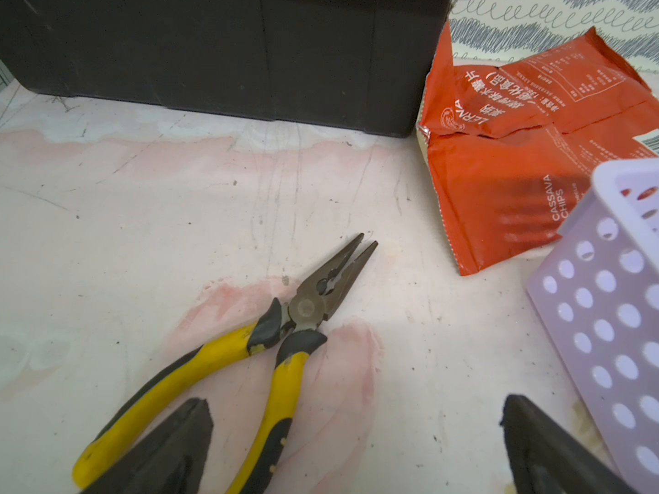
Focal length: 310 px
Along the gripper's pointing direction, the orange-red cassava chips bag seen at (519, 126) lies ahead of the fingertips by 19.2 centimetres.
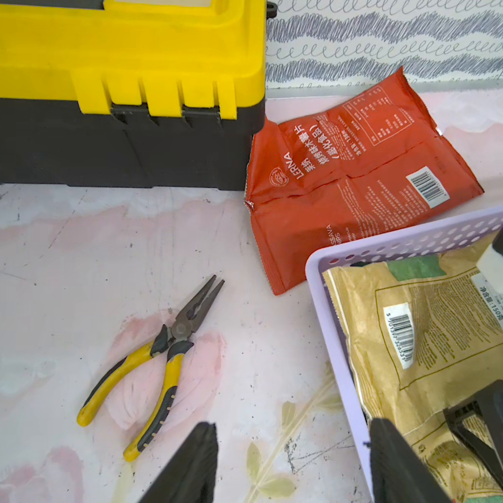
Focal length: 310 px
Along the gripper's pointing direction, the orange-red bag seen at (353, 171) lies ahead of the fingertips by 32.0 centimetres.
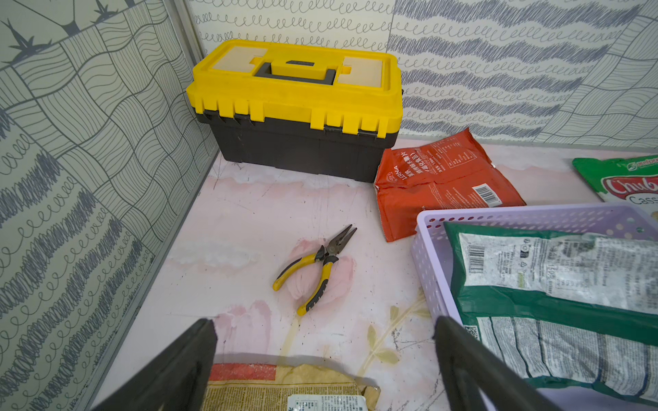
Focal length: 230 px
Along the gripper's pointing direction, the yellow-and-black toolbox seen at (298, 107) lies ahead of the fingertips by 31.8 centimetres.
